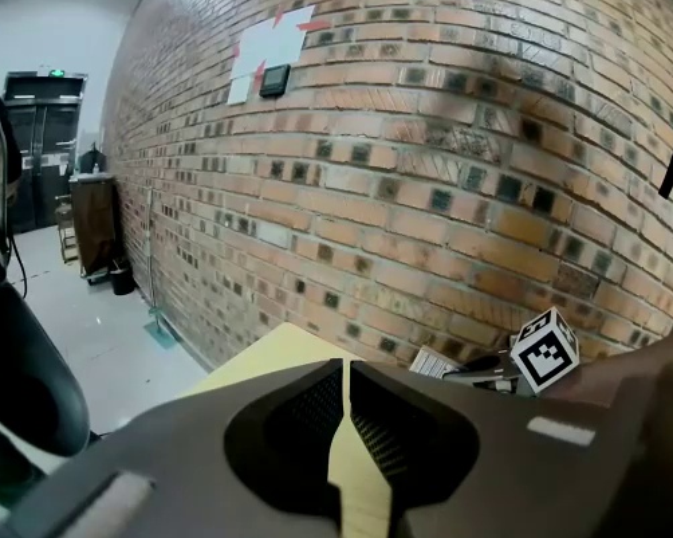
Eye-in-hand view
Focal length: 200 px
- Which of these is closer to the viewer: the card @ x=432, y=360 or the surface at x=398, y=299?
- the card @ x=432, y=360
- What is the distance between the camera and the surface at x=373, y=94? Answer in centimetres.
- 34.5 cm
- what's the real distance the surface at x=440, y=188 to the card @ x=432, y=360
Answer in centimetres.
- 31.6 cm
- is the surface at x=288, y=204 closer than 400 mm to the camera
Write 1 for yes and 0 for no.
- 0
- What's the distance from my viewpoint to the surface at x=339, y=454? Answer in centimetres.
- 29.2 cm
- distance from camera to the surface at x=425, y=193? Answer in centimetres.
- 36.4 cm
